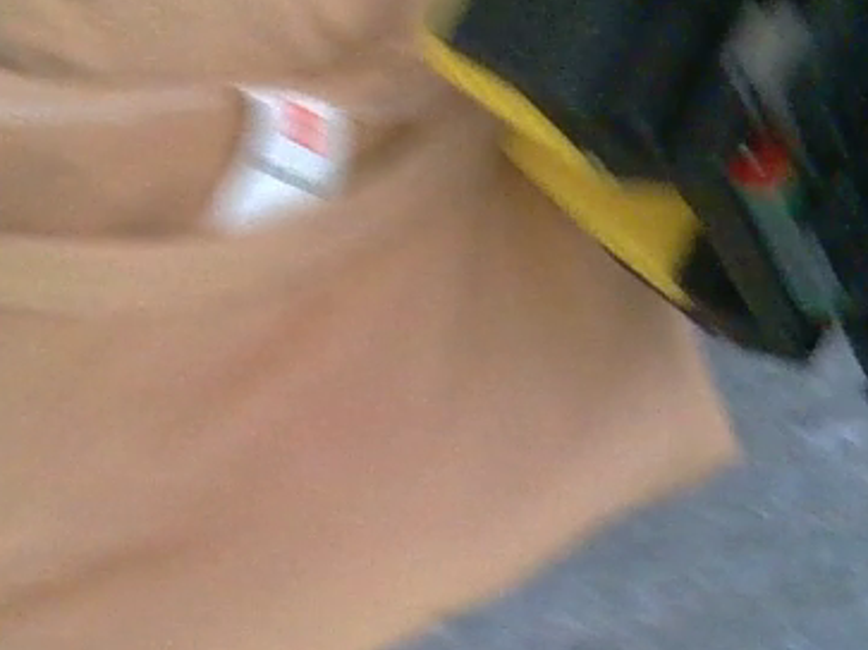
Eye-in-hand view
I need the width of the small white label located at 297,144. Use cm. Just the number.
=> 2.4
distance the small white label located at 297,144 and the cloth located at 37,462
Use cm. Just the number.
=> 9.1
